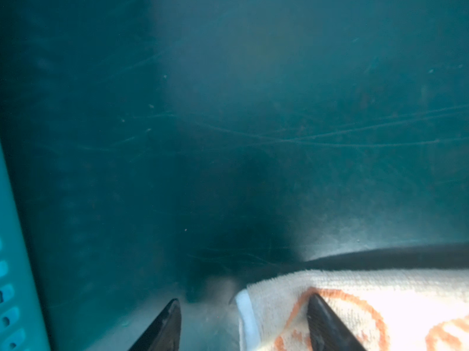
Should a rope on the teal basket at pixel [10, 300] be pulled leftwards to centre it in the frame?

No.

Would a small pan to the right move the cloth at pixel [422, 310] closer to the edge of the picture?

No.

